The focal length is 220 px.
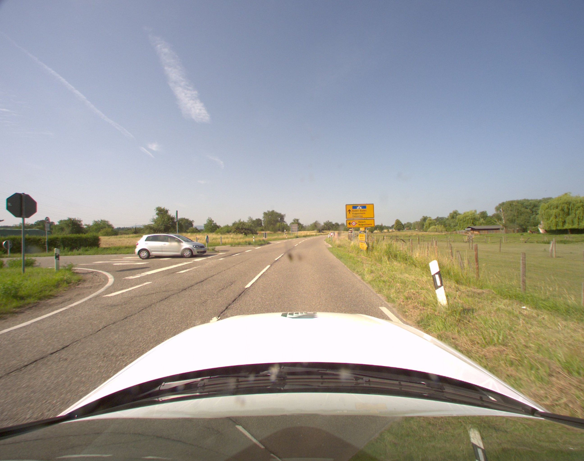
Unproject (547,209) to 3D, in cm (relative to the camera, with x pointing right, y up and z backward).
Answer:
(8208, 642, -7130)

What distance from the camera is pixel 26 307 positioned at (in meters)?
4.63

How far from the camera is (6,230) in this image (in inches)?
2074

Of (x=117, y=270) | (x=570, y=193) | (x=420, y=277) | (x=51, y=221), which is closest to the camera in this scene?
(x=420, y=277)

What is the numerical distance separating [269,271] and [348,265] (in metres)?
3.47

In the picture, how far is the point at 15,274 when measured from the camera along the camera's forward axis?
786 centimetres

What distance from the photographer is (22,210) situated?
8.21 m

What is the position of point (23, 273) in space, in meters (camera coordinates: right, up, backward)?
(-9.99, -1.61, -8.01)

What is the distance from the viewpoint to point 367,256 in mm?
12653

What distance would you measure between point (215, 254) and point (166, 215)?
51874 mm

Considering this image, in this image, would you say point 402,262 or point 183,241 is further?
point 183,241

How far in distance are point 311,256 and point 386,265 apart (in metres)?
5.07

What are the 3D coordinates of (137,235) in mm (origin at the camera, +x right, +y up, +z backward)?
(-41624, -1550, -57226)

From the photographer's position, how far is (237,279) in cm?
716

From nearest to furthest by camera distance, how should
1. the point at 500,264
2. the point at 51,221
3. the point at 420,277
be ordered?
the point at 420,277 → the point at 500,264 → the point at 51,221

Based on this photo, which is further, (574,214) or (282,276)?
(574,214)

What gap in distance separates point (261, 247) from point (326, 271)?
591 inches

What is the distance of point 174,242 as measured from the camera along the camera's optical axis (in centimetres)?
1364

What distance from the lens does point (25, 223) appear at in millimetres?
8190

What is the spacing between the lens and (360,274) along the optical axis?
7628mm

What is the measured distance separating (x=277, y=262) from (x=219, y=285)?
4.87 metres

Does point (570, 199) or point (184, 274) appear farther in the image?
point (570, 199)

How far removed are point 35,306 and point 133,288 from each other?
1821mm
